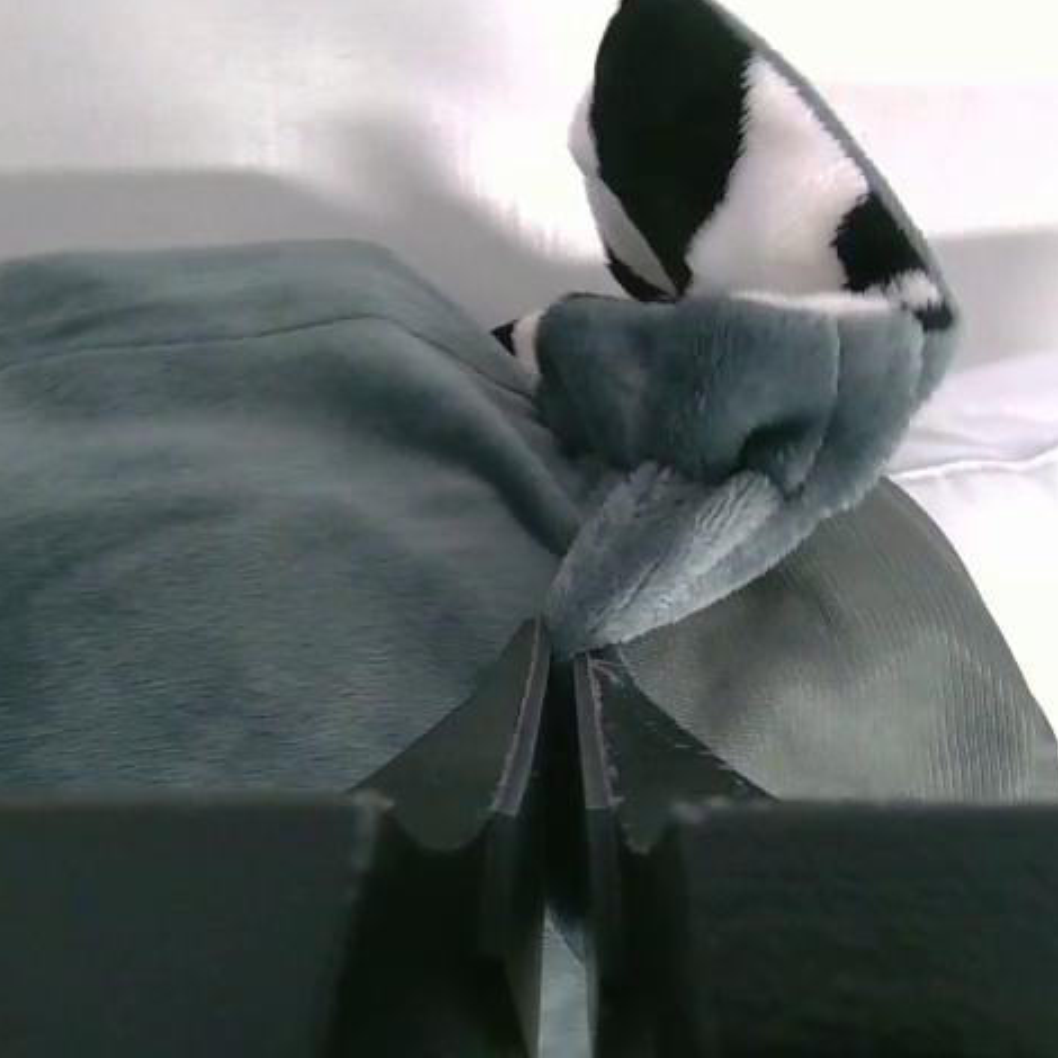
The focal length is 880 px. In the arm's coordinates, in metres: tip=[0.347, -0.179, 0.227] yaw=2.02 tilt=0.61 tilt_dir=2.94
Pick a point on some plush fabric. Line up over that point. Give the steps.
Plush fabric: at (163, 541)
Spot straight below the gripper: (345, 378)
Gap right in the picture ~ -0.060 m
Gap up in the picture ~ 0.009 m, after correcting for the viewing angle (in raw pixels, the point is below the landing spot)
Picture right, in the arm's axes = (cos(yaw), sin(yaw)) = (cos(2.02), sin(2.02)) = (-0.434, 0.901)
Picture up, in the arm's axes = (-sin(yaw), cos(yaw)) = (-0.901, -0.434)
Move = gap right * picture right + gap up * picture up = -0.060 * (-0.434, 0.901) + 0.009 * (-0.901, -0.434) = (0.018, -0.058) m
Goal = tip + move = (0.347, -0.179) + (0.018, -0.058) = (0.365, -0.237) m
Distance to move = sqrt(0.018**2 + (-0.058)**2) = 0.061 m
Lined up before moving (within 0.02 m)? 0.061 >= 0.02, so no
